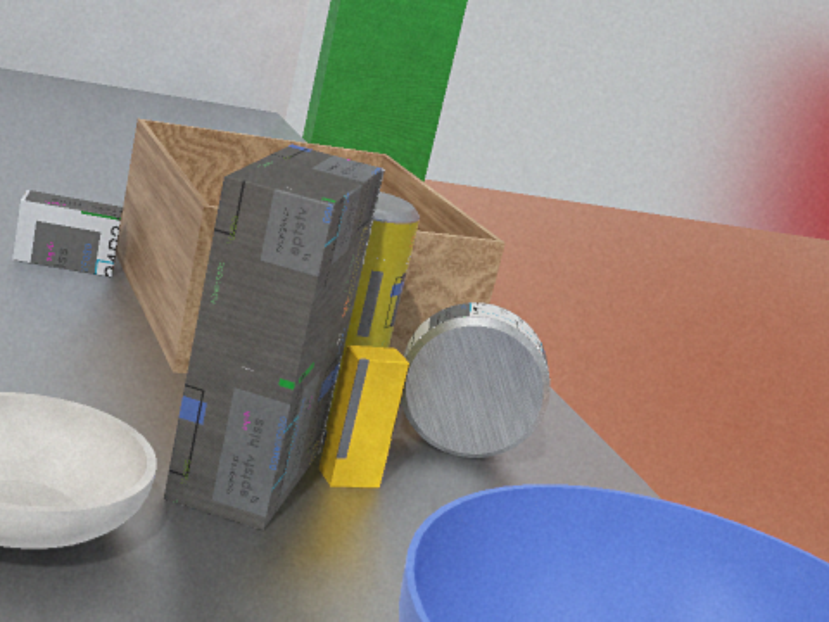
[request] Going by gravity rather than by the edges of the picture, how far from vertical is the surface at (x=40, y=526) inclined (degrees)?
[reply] About 10 degrees
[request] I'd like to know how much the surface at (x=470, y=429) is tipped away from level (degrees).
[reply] About 90 degrees
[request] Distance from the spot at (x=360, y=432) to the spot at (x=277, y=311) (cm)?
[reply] About 11.1 cm
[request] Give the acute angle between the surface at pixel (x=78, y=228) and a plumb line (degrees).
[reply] About 0 degrees
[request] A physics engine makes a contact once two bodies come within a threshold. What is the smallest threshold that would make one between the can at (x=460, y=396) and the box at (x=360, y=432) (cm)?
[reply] About 4.7 cm
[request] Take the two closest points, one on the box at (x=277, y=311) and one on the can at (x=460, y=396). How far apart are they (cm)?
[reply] About 5.2 cm
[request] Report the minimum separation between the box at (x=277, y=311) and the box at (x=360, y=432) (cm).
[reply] About 0.5 cm
